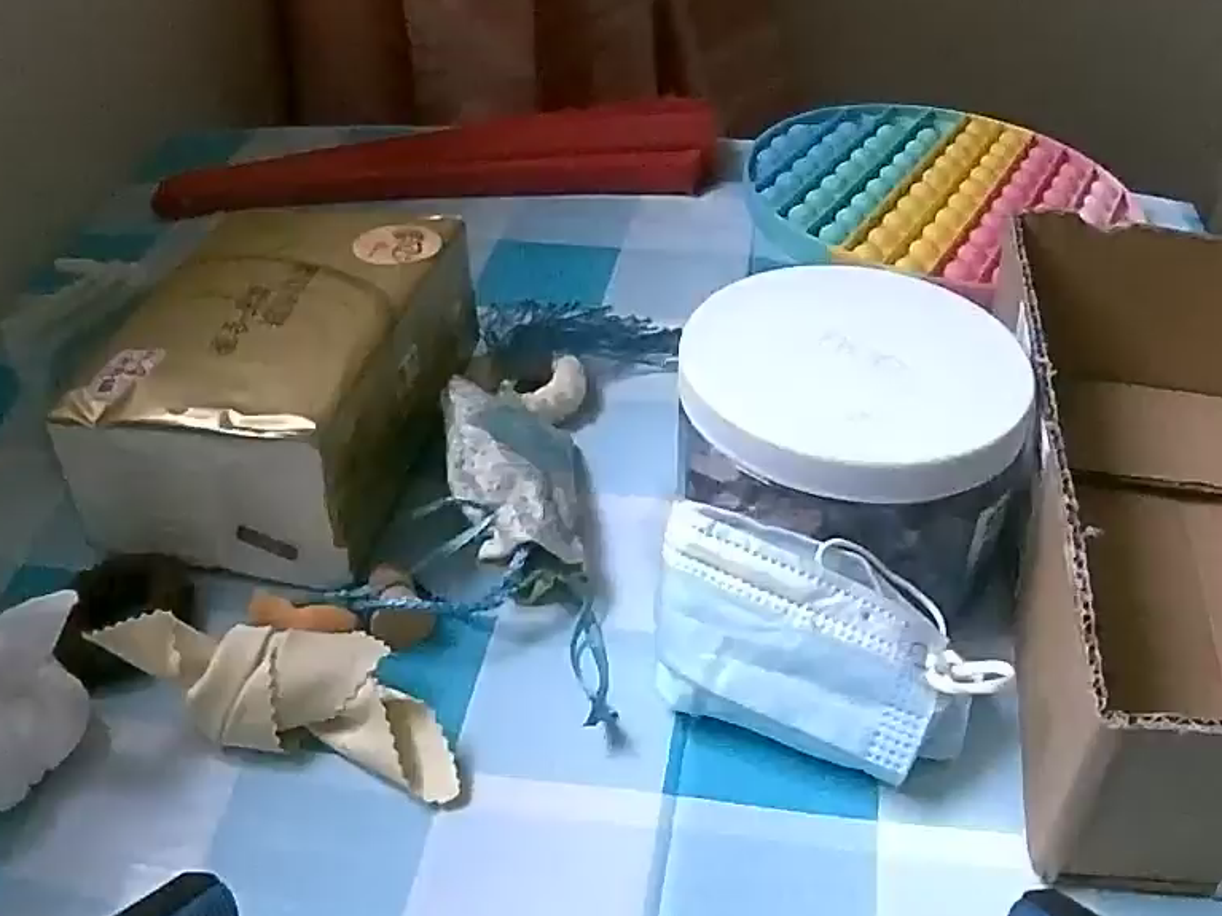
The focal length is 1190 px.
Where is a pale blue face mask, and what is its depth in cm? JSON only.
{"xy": [808, 642], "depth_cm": 28.2}
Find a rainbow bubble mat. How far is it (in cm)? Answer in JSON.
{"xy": [920, 188], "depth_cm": 51.3}
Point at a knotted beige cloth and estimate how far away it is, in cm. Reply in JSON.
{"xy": [301, 698], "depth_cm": 29.5}
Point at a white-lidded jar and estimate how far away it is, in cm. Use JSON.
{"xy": [848, 435], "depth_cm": 28.4}
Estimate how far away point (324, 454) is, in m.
0.31
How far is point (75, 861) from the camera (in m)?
0.28
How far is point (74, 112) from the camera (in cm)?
49.8
